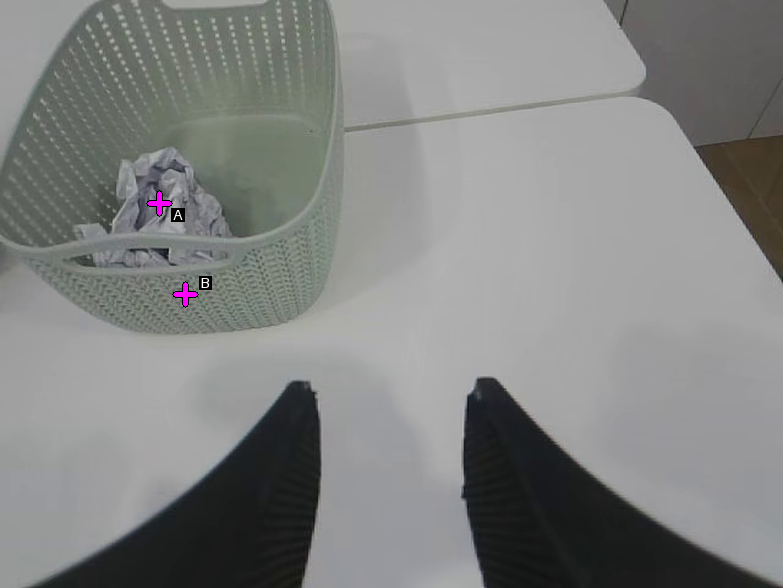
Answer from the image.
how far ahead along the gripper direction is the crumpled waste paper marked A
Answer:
approx. 21.8 centimeters
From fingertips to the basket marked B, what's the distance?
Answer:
approx. 18.0 centimeters
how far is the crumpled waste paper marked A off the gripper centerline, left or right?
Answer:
12.1 centimeters left
